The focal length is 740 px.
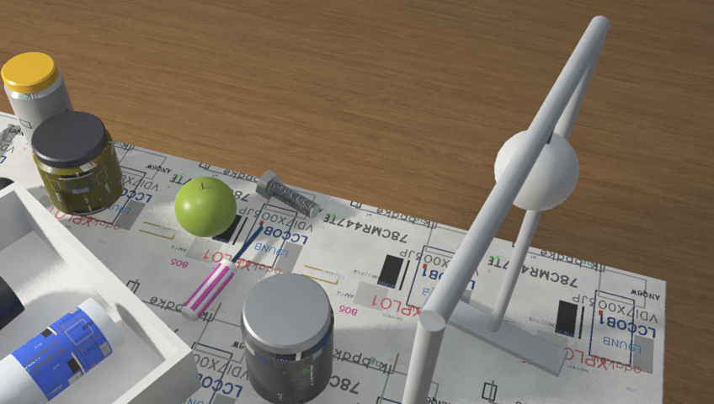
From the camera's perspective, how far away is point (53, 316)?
2.577 feet

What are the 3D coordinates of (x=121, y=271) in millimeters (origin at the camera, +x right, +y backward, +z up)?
(-265, -829, -78)

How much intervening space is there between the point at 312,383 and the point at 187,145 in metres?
1.303

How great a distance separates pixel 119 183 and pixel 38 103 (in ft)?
0.418

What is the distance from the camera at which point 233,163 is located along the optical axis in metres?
1.870

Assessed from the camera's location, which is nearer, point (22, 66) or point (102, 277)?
point (102, 277)

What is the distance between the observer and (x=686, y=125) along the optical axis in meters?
2.032

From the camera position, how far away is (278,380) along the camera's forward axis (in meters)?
0.686

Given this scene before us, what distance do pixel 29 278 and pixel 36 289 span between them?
0.018m

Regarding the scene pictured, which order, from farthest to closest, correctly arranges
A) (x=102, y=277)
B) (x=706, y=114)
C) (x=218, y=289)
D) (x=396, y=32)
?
(x=396, y=32) > (x=706, y=114) > (x=218, y=289) > (x=102, y=277)

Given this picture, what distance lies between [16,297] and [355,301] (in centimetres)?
35.0

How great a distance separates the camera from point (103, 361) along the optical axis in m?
0.754

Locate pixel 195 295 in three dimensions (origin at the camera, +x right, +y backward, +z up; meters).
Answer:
(-0.172, -0.789, -0.099)

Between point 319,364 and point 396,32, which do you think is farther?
point 396,32

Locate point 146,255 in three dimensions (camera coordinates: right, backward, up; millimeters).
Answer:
(-241, -845, -61)

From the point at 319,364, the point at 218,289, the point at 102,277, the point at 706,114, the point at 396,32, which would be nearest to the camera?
the point at 319,364

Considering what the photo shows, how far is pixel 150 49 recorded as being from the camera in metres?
2.150

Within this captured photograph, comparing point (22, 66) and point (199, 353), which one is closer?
point (199, 353)

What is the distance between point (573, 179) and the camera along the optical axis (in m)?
0.493

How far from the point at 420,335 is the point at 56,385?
488mm

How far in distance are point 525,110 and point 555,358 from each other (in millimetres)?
1368

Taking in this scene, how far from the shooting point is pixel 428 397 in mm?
746

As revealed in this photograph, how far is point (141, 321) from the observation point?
0.726 meters
